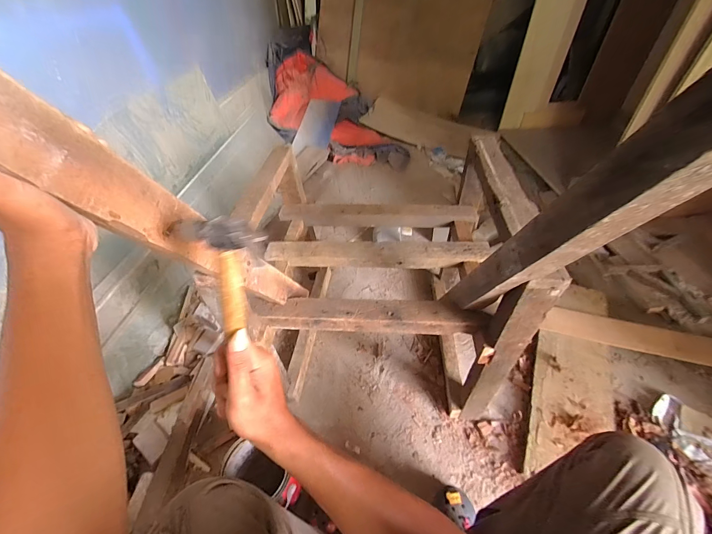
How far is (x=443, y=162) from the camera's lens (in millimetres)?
1804

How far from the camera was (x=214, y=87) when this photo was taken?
5.023 ft

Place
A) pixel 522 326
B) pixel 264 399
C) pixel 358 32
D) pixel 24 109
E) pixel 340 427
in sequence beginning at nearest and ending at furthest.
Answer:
pixel 24 109
pixel 264 399
pixel 522 326
pixel 340 427
pixel 358 32

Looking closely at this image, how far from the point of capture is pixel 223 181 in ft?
4.595

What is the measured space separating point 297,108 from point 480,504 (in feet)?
6.979

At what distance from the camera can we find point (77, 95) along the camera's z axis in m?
0.923

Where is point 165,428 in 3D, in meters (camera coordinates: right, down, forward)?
(-0.527, 0.446, 0.851)

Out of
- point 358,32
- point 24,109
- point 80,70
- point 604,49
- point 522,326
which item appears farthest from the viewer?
point 358,32

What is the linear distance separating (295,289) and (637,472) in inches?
25.25

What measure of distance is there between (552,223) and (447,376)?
0.652 metres

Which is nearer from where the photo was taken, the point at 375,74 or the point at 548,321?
the point at 548,321

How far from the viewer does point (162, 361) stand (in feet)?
3.159

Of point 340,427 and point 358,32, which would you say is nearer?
point 340,427

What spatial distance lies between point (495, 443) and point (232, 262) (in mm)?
818

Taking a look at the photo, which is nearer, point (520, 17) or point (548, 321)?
point (548, 321)

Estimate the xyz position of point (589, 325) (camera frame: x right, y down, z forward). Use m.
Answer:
(0.766, 0.192, 1.011)

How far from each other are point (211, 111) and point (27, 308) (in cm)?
157.2

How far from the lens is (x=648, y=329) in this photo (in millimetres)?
903

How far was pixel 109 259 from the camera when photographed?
97.9 cm

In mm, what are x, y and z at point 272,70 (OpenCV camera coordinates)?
(-564, -1326, 2083)

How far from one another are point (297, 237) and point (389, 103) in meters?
1.725

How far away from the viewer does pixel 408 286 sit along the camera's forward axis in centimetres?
116.6

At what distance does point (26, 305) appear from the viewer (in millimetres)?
220
